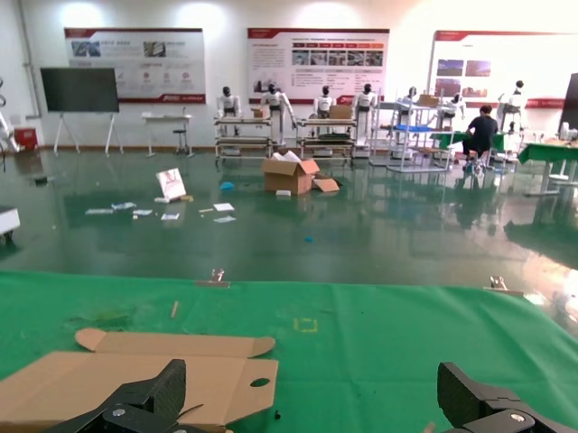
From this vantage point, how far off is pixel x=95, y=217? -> About 326 centimetres from the camera.
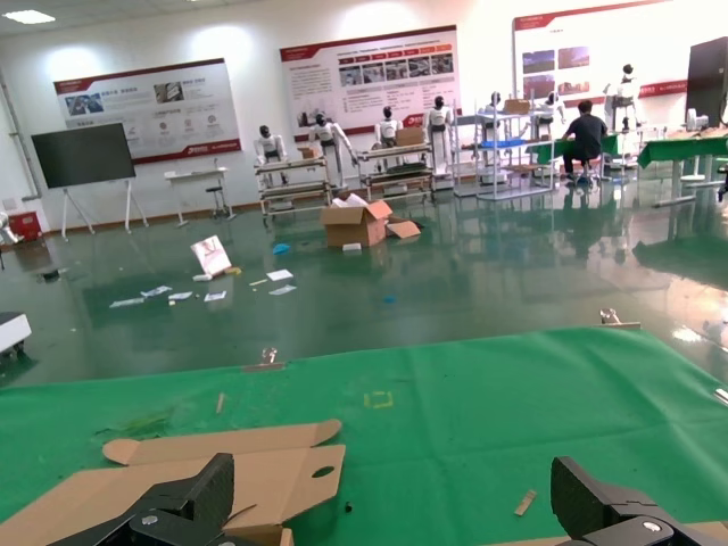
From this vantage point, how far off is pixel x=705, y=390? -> About 55 centimetres from the camera.
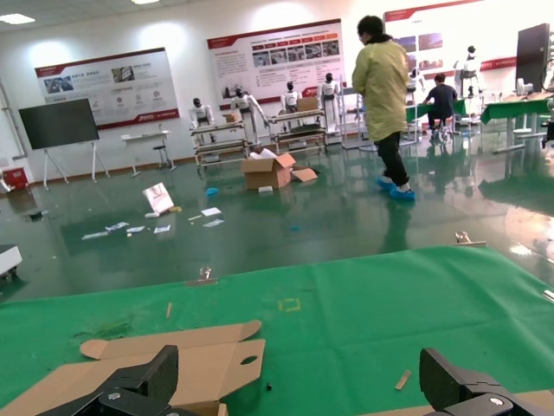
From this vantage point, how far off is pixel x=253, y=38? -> About 554 centimetres from the camera.
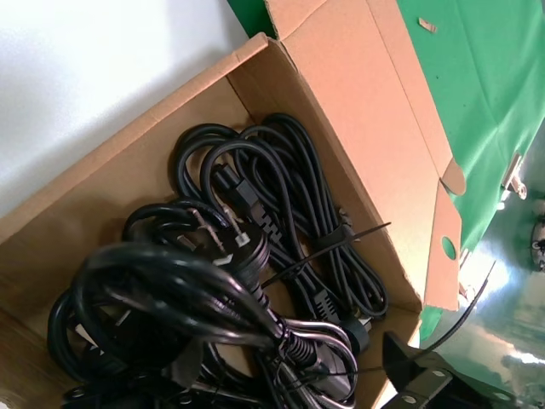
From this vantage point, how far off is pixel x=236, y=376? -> About 21 centimetres from the camera.
